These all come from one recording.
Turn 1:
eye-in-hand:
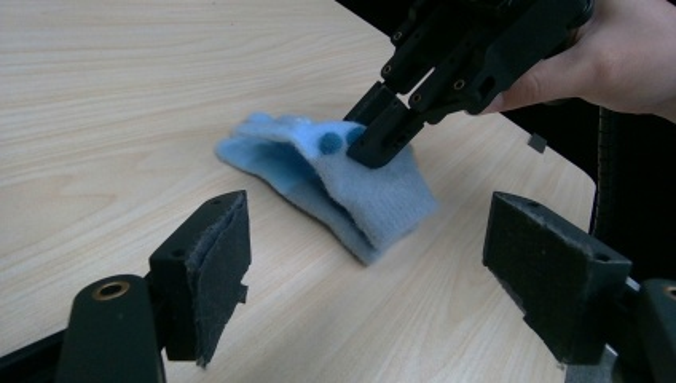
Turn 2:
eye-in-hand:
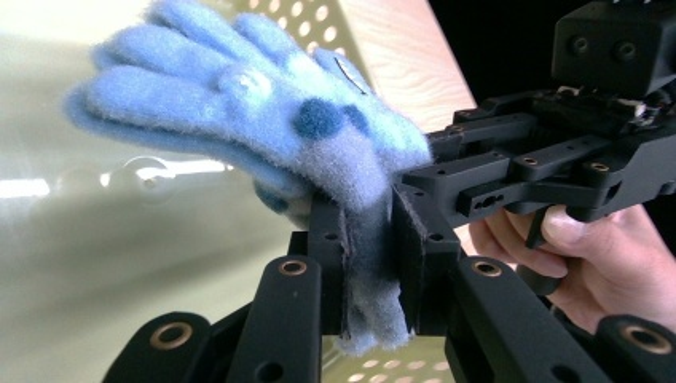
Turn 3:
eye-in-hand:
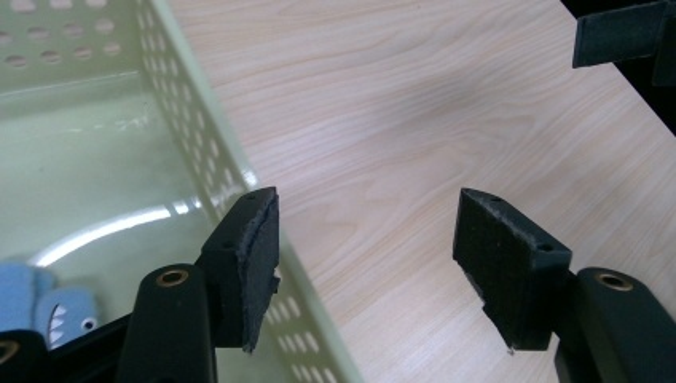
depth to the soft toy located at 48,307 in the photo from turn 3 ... 15.2 centimeters
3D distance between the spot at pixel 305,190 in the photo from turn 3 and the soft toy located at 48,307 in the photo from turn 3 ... 14.4 centimeters
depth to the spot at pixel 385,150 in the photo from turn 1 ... 18.7 centimeters
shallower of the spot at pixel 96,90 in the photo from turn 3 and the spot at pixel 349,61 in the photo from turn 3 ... The spot at pixel 96,90 in the photo from turn 3
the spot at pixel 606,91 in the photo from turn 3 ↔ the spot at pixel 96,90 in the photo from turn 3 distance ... 51.7 centimeters
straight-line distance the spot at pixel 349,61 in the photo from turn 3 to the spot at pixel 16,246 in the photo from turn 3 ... 25.0 centimeters
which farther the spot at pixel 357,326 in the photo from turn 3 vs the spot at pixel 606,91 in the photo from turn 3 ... The spot at pixel 606,91 in the photo from turn 3
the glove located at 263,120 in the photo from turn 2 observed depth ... 8.2 centimeters
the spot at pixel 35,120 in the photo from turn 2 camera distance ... 14.8 centimeters
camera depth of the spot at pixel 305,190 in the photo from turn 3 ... 23.4 centimeters
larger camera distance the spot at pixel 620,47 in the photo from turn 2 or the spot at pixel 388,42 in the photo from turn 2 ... The spot at pixel 388,42 in the photo from turn 2
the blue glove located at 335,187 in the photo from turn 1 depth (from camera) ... 18.4 centimeters
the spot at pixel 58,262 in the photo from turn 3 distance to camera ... 17.4 centimeters
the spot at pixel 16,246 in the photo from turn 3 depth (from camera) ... 17.0 centimeters
